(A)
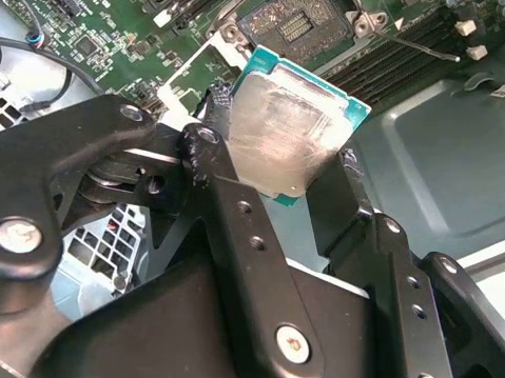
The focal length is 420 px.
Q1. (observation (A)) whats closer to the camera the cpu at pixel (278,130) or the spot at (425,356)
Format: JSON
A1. {"value": "spot at (425,356)"}

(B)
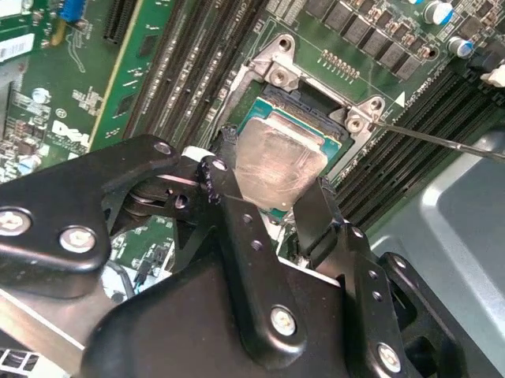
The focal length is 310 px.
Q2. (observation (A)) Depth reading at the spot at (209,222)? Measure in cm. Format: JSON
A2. {"value_cm": 8.6}

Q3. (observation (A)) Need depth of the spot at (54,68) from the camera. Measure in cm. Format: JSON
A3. {"value_cm": 29.8}

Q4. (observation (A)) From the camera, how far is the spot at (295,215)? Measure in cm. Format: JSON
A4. {"value_cm": 29.7}

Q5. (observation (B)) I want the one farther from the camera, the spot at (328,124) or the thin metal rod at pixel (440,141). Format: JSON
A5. {"value": "spot at (328,124)"}

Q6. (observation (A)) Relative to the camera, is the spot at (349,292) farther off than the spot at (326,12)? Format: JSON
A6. {"value": false}

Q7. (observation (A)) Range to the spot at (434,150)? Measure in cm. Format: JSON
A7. {"value_cm": 25.8}

